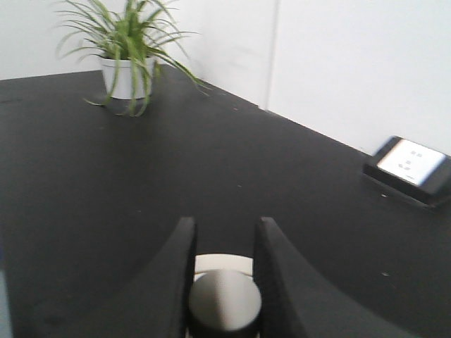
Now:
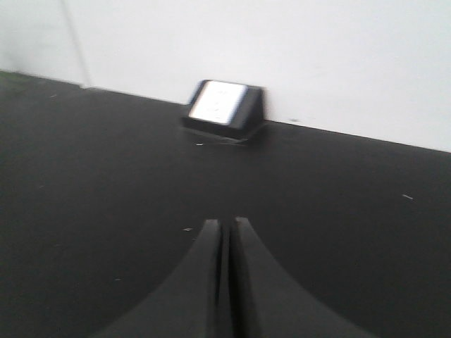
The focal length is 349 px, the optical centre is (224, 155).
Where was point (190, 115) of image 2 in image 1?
[378, 165]
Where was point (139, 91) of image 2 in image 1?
[314, 127]
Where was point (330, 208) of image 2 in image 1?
out of view
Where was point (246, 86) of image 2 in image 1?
[445, 155]
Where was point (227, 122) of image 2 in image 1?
[418, 184]
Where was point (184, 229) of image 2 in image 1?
[382, 273]
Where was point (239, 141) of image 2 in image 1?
[426, 205]
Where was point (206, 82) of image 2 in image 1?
[400, 139]
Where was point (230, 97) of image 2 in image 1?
[425, 161]
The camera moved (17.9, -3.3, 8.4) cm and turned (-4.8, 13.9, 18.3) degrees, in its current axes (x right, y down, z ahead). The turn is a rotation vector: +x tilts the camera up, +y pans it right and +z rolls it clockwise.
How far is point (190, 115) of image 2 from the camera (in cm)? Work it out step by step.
Same point in image 1: (378, 165)
Lens distortion: small
With the camera's turn undone = (378, 165) rotated by (4.8, -13.9, -18.3) degrees = (278, 104)
Parallax in x = 278 - 190 = 88 px
Pixels from centre = 278 - 224 = 54 px
Depth = (focal length · move right - pixels from centre · move ahead) / parallax = (349 · 17.9 - 54 · 8.4) / 88 = (6247.1 - 453.6) / 88 = 5793.5 / 88 = 65.8 cm
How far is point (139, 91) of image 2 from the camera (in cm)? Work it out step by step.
Same point in image 1: (314, 127)
Lens distortion: small
With the camera's turn undone = (314, 127) rotated by (4.8, -13.9, -18.3) degrees = (212, 86)
Parallax in x = 212 - 139 = 73 px
Pixels from centre = 212 - 224 = -12 px
Depth = (focal length · move right - pixels from centre · move ahead) / parallax = (349 · 17.9 - (-12) · 8.4) / 73 = (6247.1 - (-100.8)) / 73 = 6347.9 / 73 = 87.0 cm
